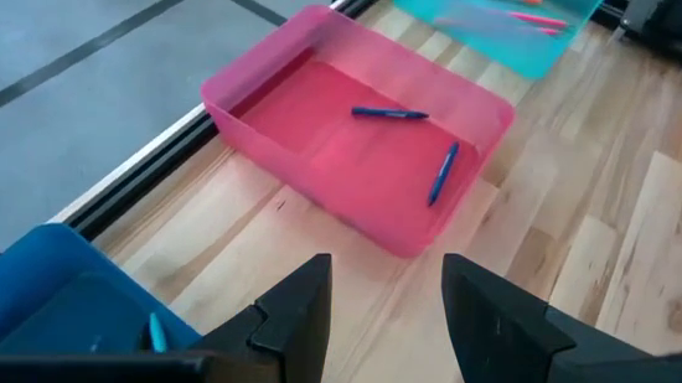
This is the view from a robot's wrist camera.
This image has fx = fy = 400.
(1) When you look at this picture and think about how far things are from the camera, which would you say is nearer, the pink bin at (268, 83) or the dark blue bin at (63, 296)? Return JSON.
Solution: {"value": "dark blue bin"}
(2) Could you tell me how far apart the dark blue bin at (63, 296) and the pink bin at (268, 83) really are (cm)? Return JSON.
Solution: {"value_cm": 28.5}
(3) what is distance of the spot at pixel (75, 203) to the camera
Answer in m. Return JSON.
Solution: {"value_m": 0.373}
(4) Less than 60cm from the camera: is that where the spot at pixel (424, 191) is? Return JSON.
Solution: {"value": true}
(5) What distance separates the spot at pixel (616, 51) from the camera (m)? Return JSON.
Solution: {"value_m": 0.569}
